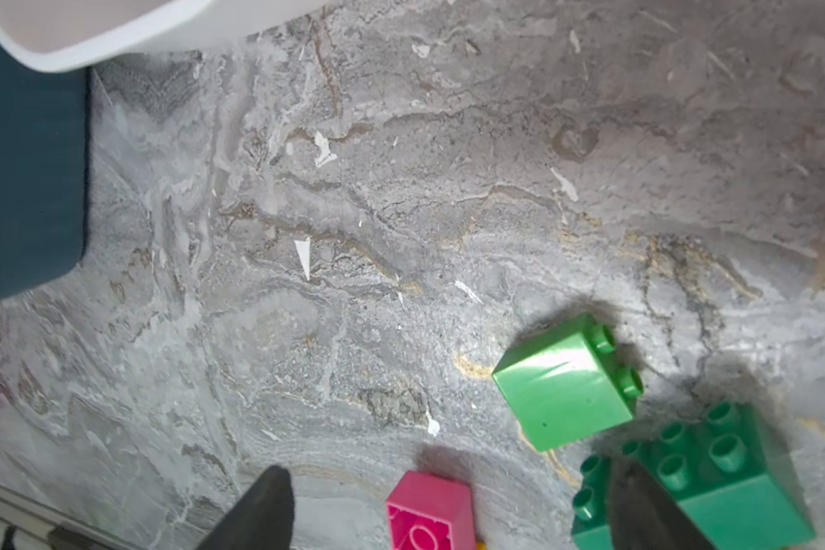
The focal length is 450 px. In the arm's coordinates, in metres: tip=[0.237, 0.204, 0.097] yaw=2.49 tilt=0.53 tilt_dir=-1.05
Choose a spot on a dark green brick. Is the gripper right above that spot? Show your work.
Dark green brick: at (734, 486)
Going straight down, the gripper lands at: (547, 317)
Offset right in the image ~ 0.059 m
Offset up in the image ~ -0.020 m
Image right, in the arm's axes = (cos(yaw), sin(yaw)) = (cos(2.49), sin(2.49)) = (-0.795, 0.606)
Image up, in the arm's axes = (-sin(yaw), cos(yaw)) = (-0.606, -0.795)
Move = offset right * image right + offset up * image up = 0.059 * (-0.795, 0.606) + (-0.020) * (-0.606, -0.795) = (-0.035, 0.052) m
New position = tip + move = (0.237, 0.204) + (-0.035, 0.052) = (0.202, 0.256) m
Distance to move = sqrt((-0.035)**2 + 0.052**2) = 0.063 m
Lined up (within 0.02 m)? 0.063 >= 0.02, so no
